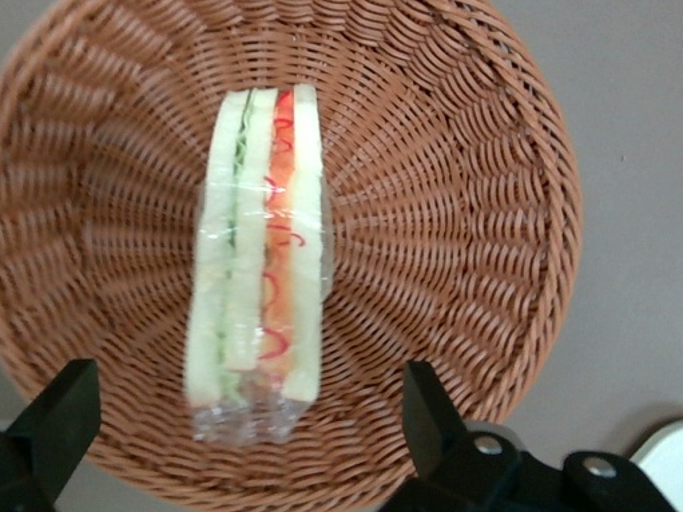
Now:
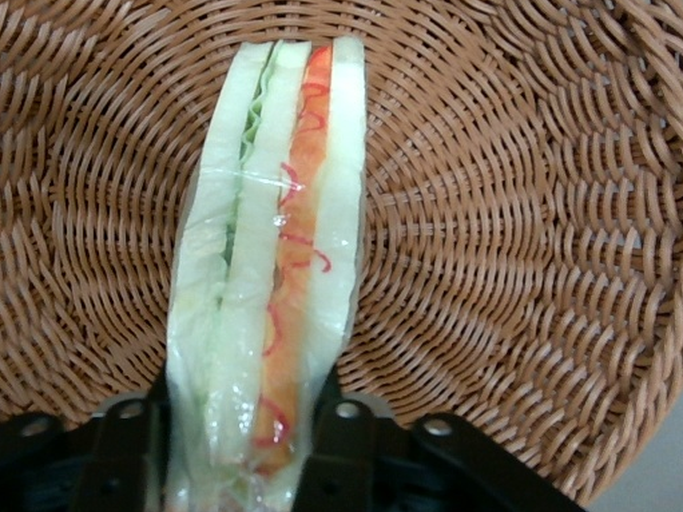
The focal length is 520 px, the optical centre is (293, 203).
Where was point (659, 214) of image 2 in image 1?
[534, 196]
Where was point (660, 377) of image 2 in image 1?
[545, 314]
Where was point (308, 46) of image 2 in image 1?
[275, 91]
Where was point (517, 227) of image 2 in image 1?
[442, 216]
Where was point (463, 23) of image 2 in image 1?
[388, 67]
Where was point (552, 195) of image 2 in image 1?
[466, 190]
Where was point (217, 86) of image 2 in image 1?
[209, 123]
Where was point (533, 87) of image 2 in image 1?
[444, 110]
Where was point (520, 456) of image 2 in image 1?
[456, 390]
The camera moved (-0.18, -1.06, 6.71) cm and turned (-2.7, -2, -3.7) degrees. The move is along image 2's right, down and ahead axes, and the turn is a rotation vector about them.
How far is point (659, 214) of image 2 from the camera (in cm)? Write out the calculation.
Same point in image 1: (534, 196)
Lens distortion: small
With the camera's turn undone = (534, 196) rotated by (2.7, 2, 3.7) degrees = (557, 188)
Shift in x = 557 - 659 = -102 px
Pixels from centre = 557 - 293 = 264 px
Depth = (focal length * move right - pixels from centre * move ahead) / shift = (520 * (-0.18) - 264 * 6.71) / (-102) = (-93.6 - 1771.44) / (-102) = -1865.04 / (-102) = 18.3 cm
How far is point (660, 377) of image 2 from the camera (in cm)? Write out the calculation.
Same point in image 1: (545, 314)
Lens distortion: small
With the camera's turn undone = (545, 314) rotated by (2.7, 2, 3.7) degrees = (558, 307)
Shift in x = 558 - 660 = -102 px
Pixels from centre = 558 - 293 = 265 px
Depth = (focal length * move right - pixels from centre * move ahead) / shift = (520 * (-0.18) - 265 * 6.71) / (-102) = (-93.6 - 1778.15) / (-102) = -1871.75 / (-102) = 18.4 cm
